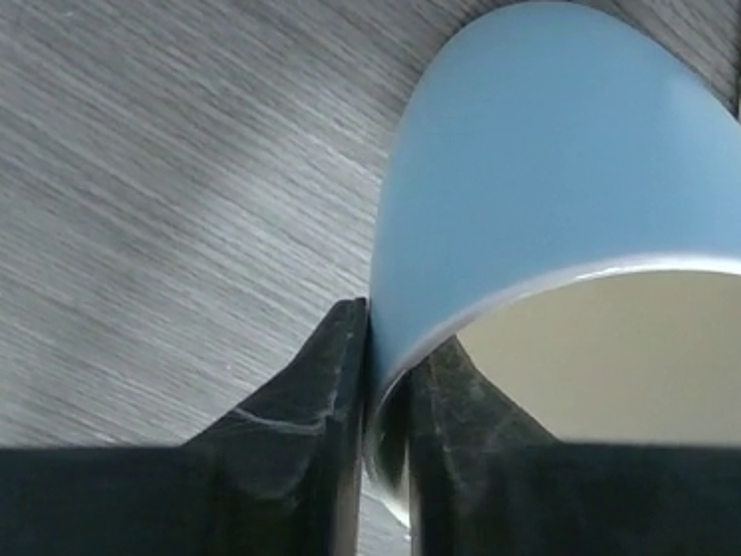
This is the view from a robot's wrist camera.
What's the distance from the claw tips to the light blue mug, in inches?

2 in

